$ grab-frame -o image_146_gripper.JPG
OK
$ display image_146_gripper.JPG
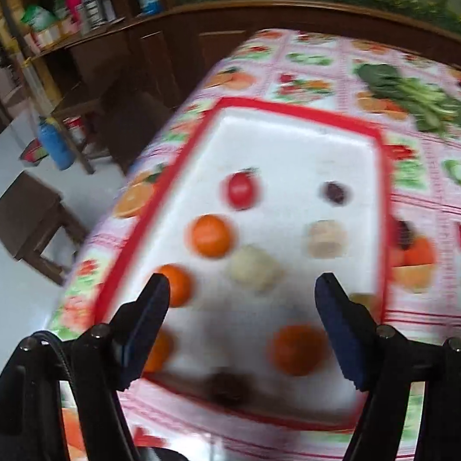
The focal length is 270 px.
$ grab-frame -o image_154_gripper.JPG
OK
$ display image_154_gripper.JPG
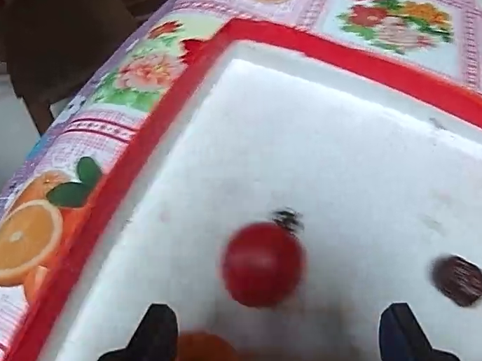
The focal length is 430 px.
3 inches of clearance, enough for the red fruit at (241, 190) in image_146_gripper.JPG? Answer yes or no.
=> yes
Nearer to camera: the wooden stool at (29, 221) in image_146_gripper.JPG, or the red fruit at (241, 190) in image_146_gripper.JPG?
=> the red fruit
